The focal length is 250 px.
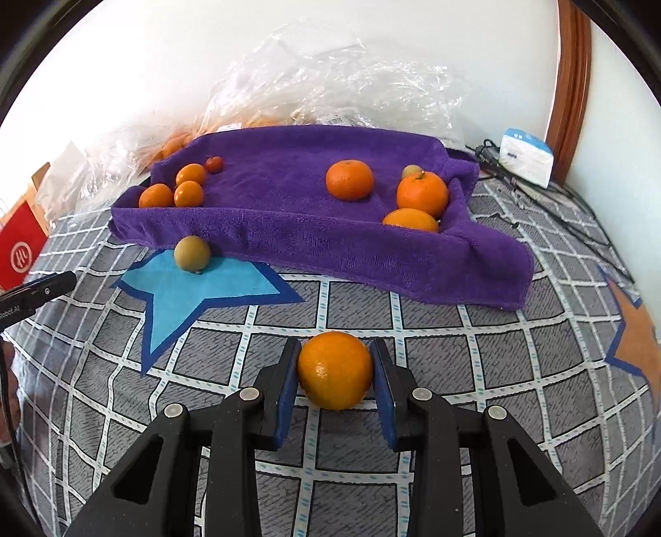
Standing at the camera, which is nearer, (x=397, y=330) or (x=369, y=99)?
(x=397, y=330)

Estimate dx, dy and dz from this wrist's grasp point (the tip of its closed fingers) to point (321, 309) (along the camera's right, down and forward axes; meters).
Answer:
(-0.009, -0.020, 0.018)

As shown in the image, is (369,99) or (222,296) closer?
(222,296)

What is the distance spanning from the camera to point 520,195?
246 millimetres

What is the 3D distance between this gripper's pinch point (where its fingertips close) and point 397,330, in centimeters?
3.5

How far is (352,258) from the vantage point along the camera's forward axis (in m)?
0.150

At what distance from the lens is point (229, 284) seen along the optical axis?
161mm

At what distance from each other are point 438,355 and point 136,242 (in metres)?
0.272

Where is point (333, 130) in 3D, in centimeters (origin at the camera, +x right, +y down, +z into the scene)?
(-0.3, -18.9, 27.9)

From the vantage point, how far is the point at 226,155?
0.980 feet

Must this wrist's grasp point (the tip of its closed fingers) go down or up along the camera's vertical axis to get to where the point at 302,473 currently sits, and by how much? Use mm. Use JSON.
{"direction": "down", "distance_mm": 47}

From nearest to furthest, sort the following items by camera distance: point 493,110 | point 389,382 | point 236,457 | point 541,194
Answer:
1. point 236,457
2. point 389,382
3. point 541,194
4. point 493,110

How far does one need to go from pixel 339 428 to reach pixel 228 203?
0.691 feet

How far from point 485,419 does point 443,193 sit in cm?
15.8

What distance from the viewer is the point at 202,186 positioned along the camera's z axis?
248mm

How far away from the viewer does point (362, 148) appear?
0.915 feet

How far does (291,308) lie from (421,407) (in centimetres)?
9.8

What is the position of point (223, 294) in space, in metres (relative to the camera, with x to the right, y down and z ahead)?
(-0.074, 0.009, 0.156)

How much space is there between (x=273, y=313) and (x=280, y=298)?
0.011 meters

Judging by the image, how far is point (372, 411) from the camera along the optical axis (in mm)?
107

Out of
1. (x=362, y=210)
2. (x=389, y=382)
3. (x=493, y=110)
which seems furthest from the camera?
(x=493, y=110)

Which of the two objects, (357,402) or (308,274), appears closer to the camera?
(357,402)

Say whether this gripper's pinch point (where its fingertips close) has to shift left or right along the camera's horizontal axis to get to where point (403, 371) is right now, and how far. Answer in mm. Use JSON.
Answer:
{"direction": "right", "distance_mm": 25}

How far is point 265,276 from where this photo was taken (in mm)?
165

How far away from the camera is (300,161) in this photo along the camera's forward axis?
0.905 ft

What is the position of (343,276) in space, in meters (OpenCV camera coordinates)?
(0.005, -0.003, 0.159)

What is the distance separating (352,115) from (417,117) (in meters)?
0.110
